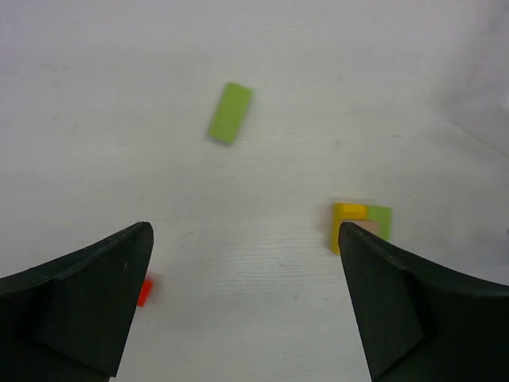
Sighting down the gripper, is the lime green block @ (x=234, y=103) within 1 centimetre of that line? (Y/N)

N

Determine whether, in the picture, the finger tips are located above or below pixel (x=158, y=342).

above

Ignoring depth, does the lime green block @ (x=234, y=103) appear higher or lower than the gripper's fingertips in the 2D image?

higher

